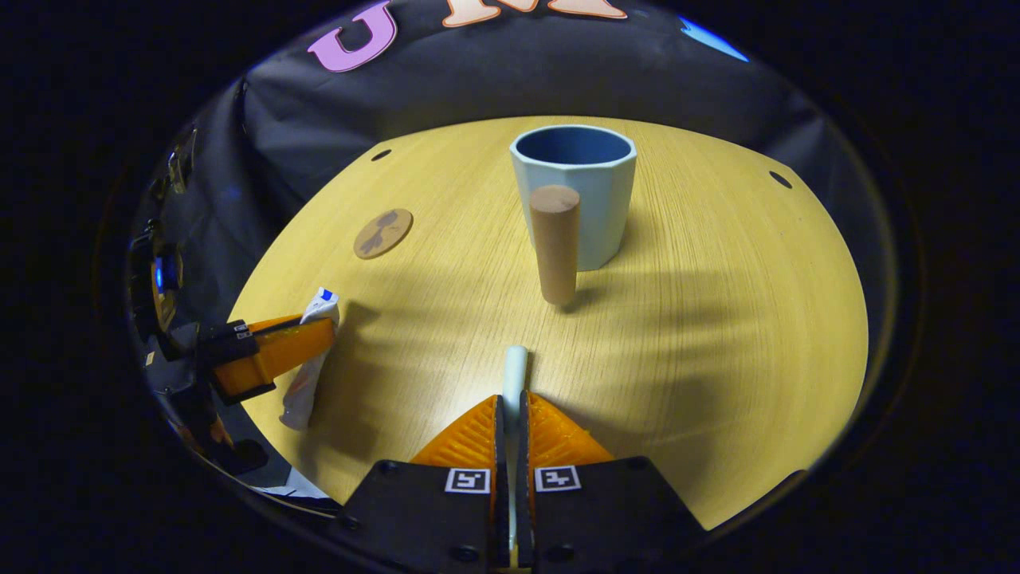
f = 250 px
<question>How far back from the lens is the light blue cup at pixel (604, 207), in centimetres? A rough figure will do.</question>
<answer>around 13 centimetres</answer>
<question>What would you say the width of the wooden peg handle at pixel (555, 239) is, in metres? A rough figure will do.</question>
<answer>around 0.02 metres</answer>
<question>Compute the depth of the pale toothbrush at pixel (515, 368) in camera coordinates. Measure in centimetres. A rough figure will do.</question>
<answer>around 15 centimetres</answer>
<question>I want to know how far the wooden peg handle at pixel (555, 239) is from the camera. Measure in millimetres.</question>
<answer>around 105 millimetres</answer>
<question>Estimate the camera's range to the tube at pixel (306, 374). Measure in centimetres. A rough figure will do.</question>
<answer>around 15 centimetres</answer>
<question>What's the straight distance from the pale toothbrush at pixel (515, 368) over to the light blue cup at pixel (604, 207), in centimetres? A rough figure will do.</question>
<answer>around 12 centimetres</answer>
